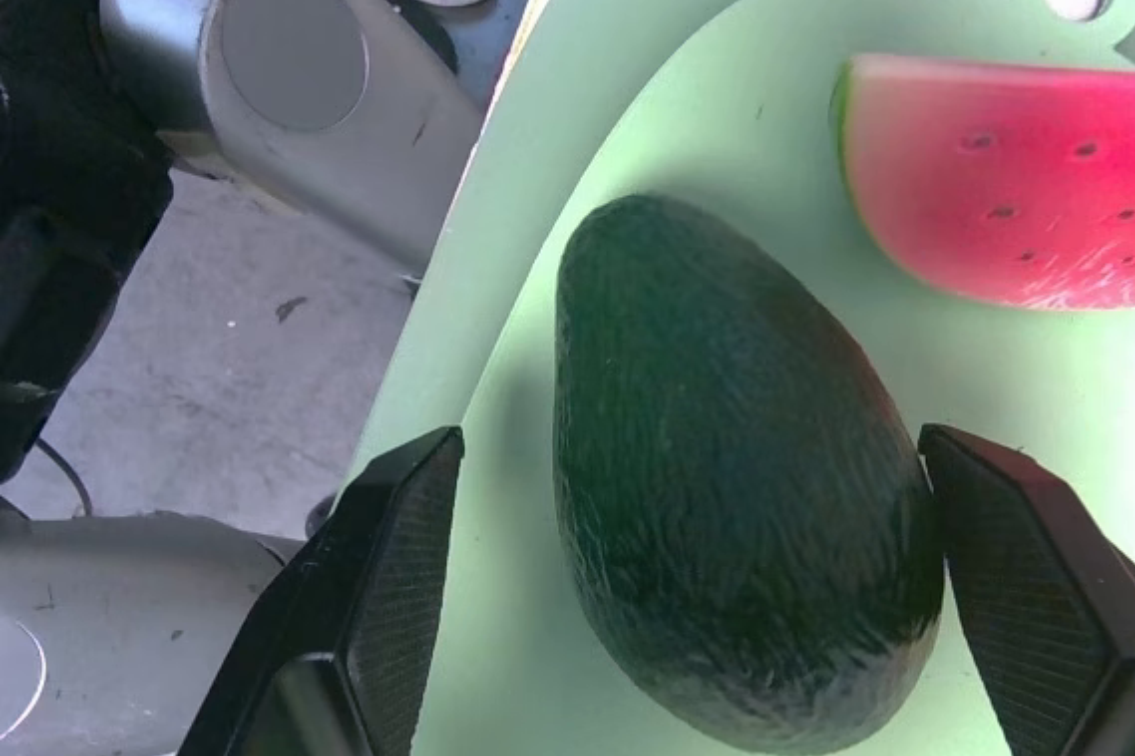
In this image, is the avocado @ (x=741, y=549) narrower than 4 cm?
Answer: no
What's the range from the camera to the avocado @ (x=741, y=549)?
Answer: 10.4 cm
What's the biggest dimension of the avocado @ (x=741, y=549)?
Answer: 8.4 cm
